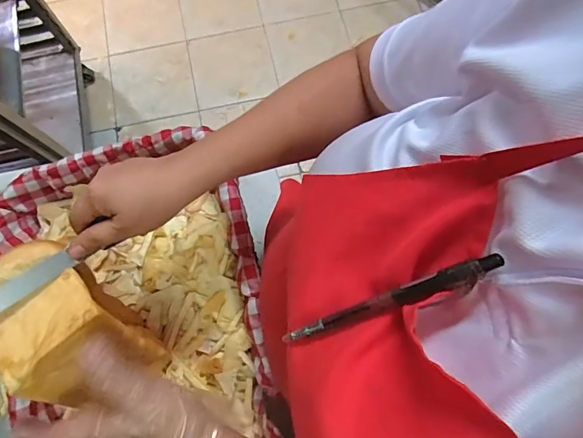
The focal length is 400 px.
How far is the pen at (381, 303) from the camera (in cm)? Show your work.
Edges: (284, 337), (505, 262)
Real size across the line of sight ~ 13.0 cm
Size in the image = sqrt((505 - 284)**2 + (337 - 262)**2) = 233 px
Depth = focal length * real size / size in the image = 400 * 13.0 / 233 = 22.3 cm
